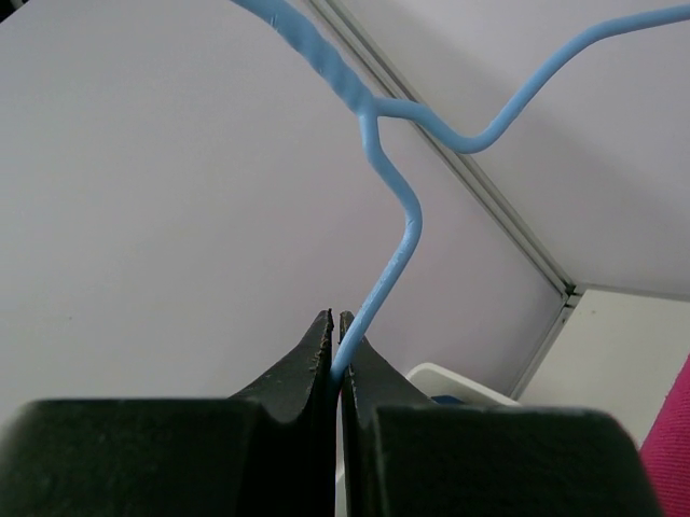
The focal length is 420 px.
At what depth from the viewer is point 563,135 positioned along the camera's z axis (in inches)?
22.38

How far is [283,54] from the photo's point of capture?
61.9 centimetres

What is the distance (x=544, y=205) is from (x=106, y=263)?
679mm

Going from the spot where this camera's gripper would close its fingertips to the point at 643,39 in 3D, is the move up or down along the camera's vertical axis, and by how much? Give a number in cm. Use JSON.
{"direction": "up", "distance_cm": 24.0}

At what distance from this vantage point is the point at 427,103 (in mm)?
687

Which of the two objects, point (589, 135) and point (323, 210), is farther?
point (323, 210)

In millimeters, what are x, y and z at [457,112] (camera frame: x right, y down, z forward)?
(177, -235, 661)

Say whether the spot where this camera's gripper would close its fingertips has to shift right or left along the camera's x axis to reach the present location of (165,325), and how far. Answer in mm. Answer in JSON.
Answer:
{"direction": "left", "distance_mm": 246}

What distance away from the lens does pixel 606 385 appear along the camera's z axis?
0.65m

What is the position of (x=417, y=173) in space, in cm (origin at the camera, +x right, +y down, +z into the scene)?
(12.5, -15.2, 72.8)

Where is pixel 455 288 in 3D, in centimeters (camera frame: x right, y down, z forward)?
(20.3, 4.8, 77.8)

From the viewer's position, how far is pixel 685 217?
54.6 cm

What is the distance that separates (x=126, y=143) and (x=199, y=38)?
177mm

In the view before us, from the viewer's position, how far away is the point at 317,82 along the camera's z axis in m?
0.64

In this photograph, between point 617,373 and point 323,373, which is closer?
point 323,373

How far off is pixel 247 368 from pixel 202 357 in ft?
0.23

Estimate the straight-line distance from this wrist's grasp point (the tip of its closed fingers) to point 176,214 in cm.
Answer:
49.7

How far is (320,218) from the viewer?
664 mm

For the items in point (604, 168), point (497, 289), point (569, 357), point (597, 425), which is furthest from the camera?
point (497, 289)

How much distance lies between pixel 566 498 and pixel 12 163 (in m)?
0.65

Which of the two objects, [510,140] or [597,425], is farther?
[510,140]

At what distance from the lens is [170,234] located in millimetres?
581

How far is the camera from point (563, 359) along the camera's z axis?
2.423 feet

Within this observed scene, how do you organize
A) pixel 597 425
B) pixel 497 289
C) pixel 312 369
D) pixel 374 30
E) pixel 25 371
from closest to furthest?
1. pixel 597 425
2. pixel 312 369
3. pixel 25 371
4. pixel 374 30
5. pixel 497 289

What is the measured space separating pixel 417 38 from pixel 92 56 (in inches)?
16.96

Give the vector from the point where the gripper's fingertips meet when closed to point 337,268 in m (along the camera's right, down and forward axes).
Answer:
(-0.007, -0.009, 0.534)

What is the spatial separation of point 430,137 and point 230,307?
0.43 meters
